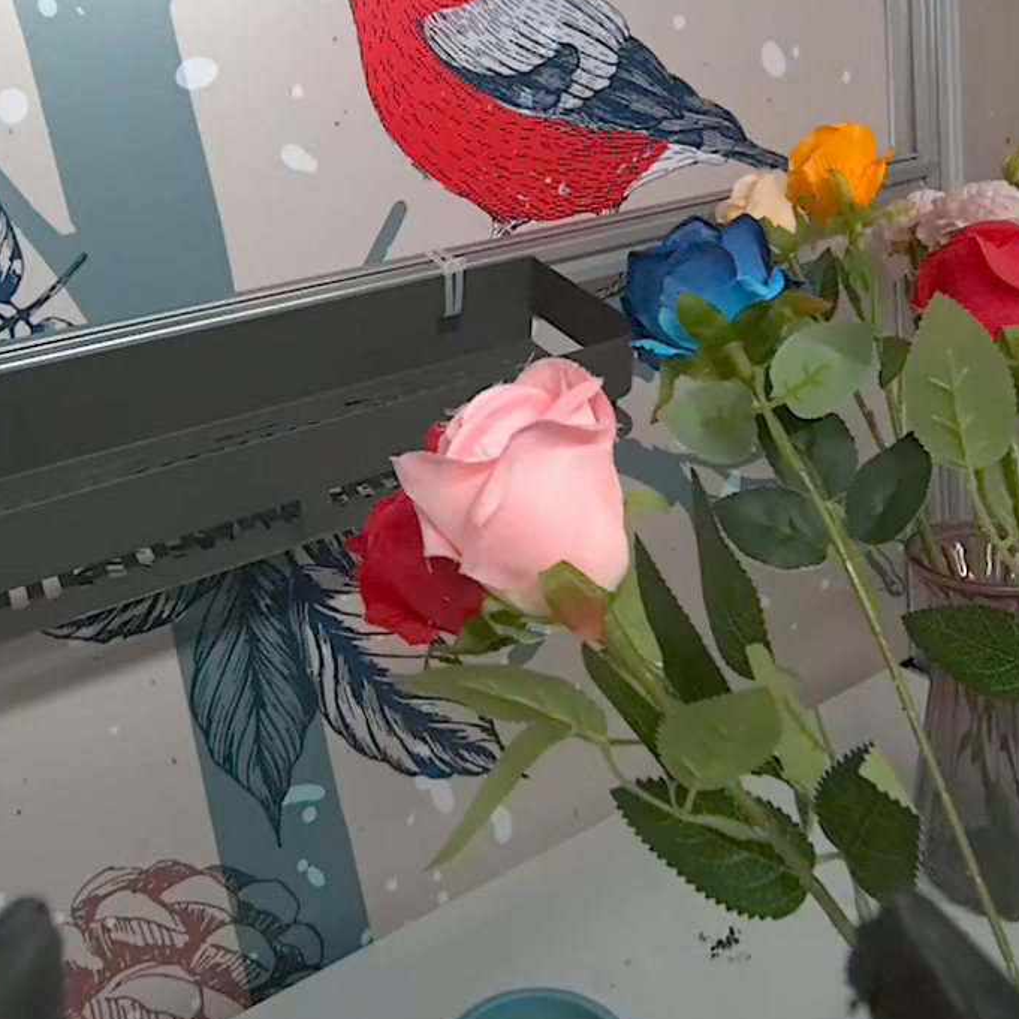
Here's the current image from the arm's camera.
Question: Does nudging the stem at (787, 448) on its right side, as the camera sees it, move it farther or closer, relative to the close pink rose at (518, 491)?
Answer: Closer

Question: In standard pixel coordinates, does the stem at (787, 448) have a smaller x-coordinate than the close pink rose at (518, 491)?
Answer: No

